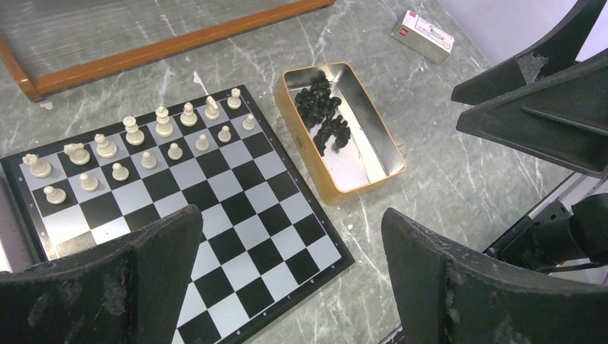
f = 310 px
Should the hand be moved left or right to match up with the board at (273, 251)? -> Hmm, left.
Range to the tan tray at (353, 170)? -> I'd say 45.1cm.
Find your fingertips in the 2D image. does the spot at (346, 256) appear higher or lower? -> In the 2D image, the spot at (346, 256) appears lower than the fingertips.
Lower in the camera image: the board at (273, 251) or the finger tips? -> The board at (273, 251) is lower in the camera image.
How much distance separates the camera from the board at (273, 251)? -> The board at (273, 251) sits about 35.5cm away.
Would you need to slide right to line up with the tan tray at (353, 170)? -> yes
